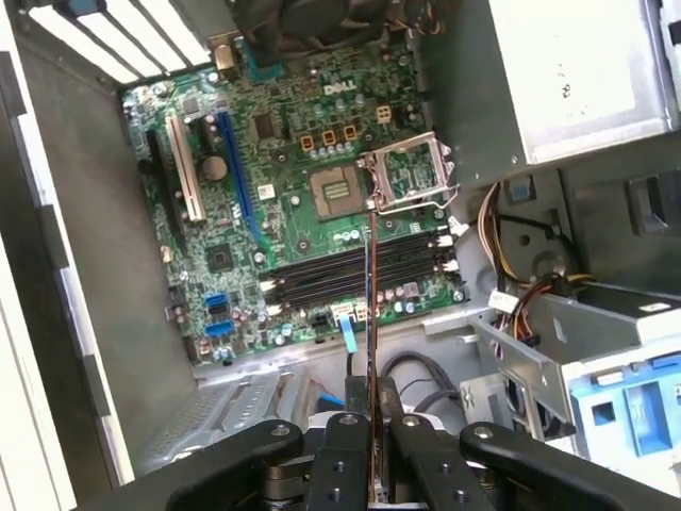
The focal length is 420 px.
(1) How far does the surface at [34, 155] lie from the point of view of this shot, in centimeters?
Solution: Its depth is about 20.4 centimeters.
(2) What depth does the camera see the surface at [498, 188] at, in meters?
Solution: That's 0.346 meters.
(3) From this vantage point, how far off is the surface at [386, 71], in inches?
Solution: 13.9 inches.
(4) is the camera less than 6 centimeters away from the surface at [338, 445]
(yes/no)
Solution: no
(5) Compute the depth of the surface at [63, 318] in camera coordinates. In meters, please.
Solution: 0.206 meters from the camera.
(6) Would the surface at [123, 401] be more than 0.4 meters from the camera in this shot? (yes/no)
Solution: no
